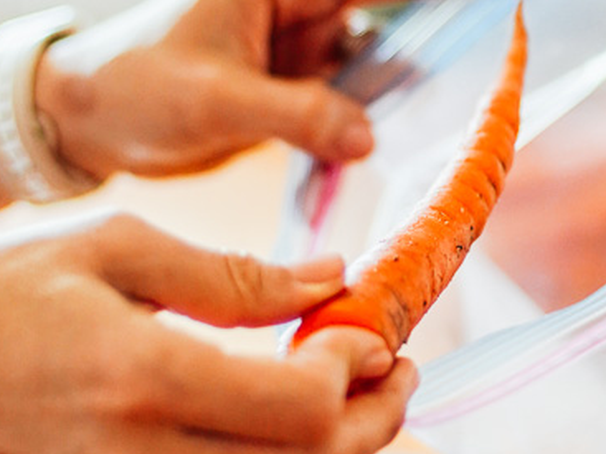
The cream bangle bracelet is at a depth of 100.5 cm.
